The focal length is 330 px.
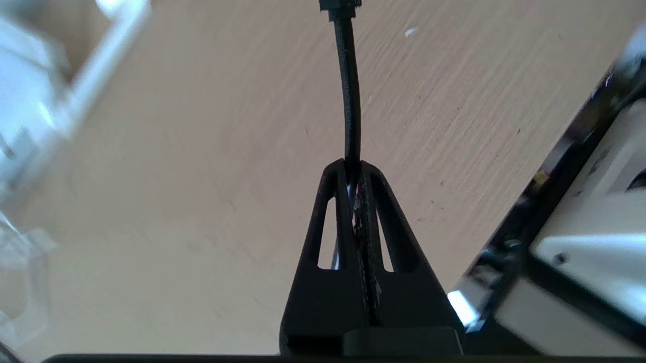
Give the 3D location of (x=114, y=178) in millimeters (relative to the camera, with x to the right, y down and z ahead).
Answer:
(-224, -7, 345)

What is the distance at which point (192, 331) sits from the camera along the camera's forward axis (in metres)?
0.328

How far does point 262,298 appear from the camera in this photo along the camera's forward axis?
0.322 metres

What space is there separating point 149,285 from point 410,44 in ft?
1.167

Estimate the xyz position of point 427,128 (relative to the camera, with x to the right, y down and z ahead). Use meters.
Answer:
(0.097, -0.054, 0.315)

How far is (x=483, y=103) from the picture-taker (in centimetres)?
31.0

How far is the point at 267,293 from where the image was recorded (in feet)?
1.057

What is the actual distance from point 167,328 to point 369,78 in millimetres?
323

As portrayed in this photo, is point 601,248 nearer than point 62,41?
Yes

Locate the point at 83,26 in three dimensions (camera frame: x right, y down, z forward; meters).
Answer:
(-0.264, -0.173, 0.355)

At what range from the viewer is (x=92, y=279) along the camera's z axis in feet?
1.123

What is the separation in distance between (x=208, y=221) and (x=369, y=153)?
17.4cm

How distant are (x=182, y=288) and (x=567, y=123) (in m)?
0.402

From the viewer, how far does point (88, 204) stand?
34.7 centimetres

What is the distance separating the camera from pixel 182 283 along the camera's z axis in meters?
0.332

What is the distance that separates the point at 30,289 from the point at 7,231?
0.223ft

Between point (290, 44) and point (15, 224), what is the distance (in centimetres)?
35.5

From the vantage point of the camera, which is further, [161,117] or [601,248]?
[161,117]

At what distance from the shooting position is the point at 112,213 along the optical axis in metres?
0.344

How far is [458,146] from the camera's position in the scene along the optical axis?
1.021 ft
